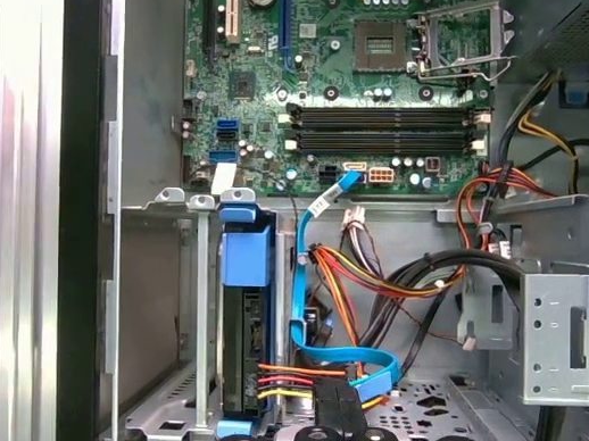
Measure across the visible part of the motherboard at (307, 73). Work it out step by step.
True span ≈ 24.3 cm
Edges: (184, 73), (496, 73)
Span in the image = 496 - 184 = 312 px
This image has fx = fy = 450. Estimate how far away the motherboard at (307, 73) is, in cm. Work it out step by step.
Depth = focal length · true span / span in the image = 450 · 24.3 / 312 = 35.0 cm
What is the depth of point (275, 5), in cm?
36.3
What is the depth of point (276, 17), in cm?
36.3
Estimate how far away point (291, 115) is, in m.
0.35
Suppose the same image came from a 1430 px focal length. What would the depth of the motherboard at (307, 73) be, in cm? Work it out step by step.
Depth = focal length · true span / span in the image = 1430 · 24.3 / 312 = 111.4 cm
